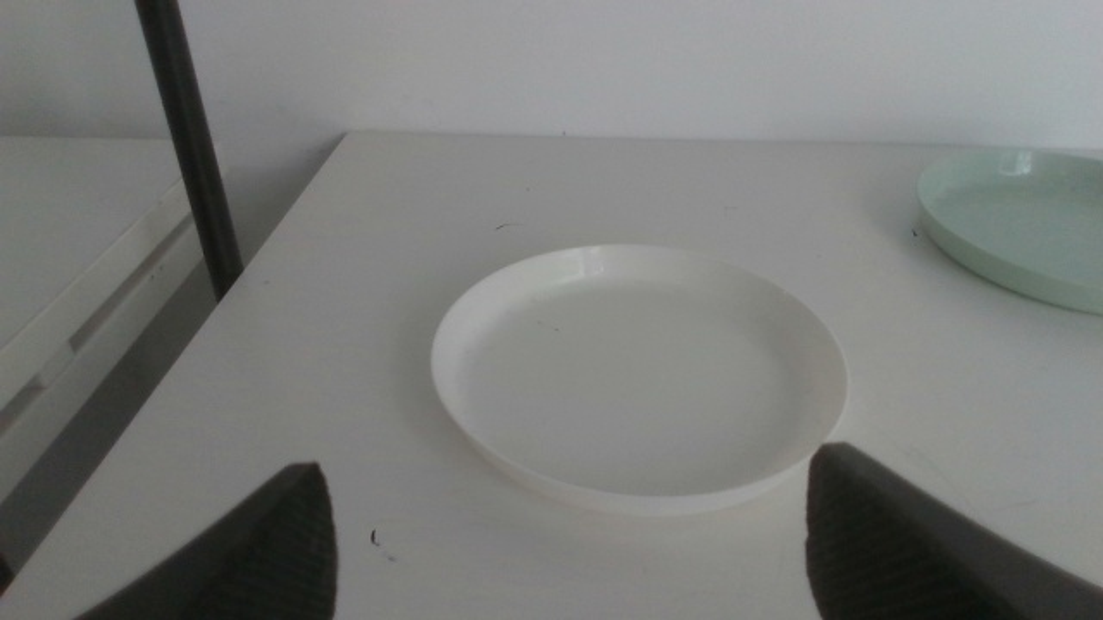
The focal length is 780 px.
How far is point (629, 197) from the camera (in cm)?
55.3
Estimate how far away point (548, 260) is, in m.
0.45
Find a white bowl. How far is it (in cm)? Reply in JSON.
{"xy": [638, 376], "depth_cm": 38.3}
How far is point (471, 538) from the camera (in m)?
0.30
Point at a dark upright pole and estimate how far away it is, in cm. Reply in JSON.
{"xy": [190, 147], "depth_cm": 42.7}
